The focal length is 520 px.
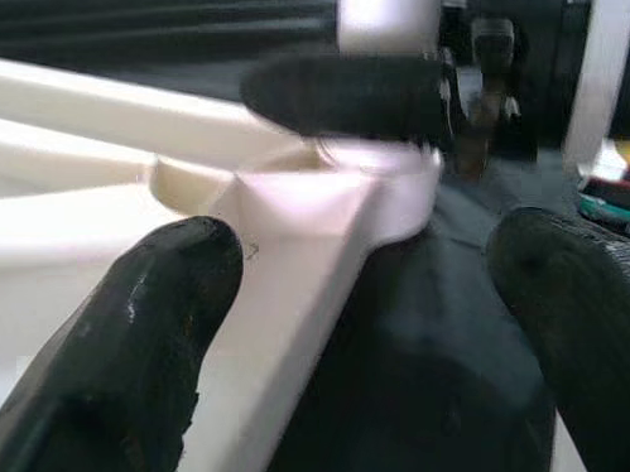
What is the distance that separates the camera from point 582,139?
14.1 centimetres

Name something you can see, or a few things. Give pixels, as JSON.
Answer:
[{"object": "background clutter", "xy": [624, 183]}]

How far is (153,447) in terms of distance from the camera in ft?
0.221

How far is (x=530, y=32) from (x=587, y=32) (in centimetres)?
1.4

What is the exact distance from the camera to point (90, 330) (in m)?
0.064

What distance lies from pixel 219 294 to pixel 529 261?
0.053 metres

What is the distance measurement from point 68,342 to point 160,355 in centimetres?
1.1

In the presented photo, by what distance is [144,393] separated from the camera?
0.063 m

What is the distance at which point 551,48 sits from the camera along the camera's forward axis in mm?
133

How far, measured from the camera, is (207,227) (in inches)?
3.64

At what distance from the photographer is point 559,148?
14.8 cm

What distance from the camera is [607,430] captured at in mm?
67

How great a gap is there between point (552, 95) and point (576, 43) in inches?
0.56

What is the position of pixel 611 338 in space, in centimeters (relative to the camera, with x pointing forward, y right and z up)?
(6.6, 3.8, -1.3)

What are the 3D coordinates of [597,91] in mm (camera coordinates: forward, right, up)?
(132, 74, 38)
